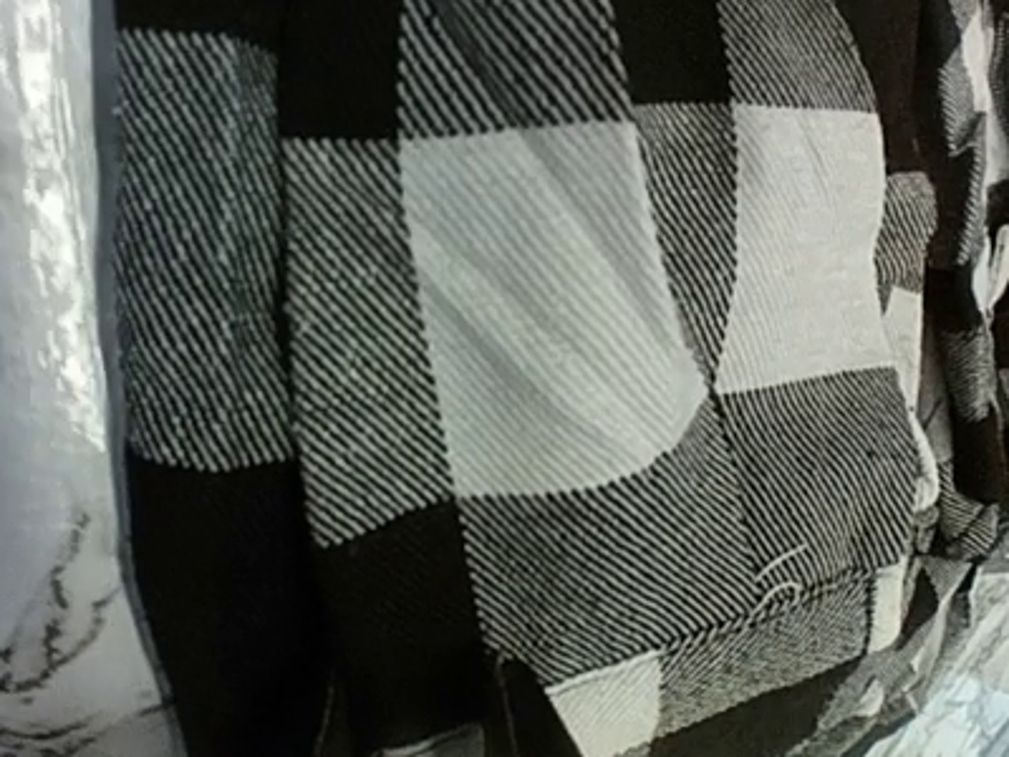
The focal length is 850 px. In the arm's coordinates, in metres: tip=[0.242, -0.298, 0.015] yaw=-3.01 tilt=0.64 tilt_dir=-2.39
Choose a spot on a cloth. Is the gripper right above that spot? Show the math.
Cloth: at (609, 246)
Where the gripper would land: (417, 699)
Gap right in the image ≈ 0.009 m
Gap up in the image ≈ 0.055 m
Image right, in the arm's axes = (cos(yaw), sin(yaw)) = (cos(-3.01), sin(-3.01)) = (-0.991, -0.131)
Image up, in the arm's axes = (-sin(yaw), cos(yaw)) = (0.131, -0.991)
Move = gap right · image right + gap up · image up = 0.009 · (-0.991, -0.131) + 0.055 · (0.131, -0.991) = (-0.002, -0.056) m
Target = tip + move = (0.242, -0.298) + (-0.002, -0.056) = (0.240, -0.354) m
Distance to move = √((-0.002)² + (-0.056)²) = 0.056 m
Lined up (within 0.02 m)? 0.056 ≥ 0.02, so no
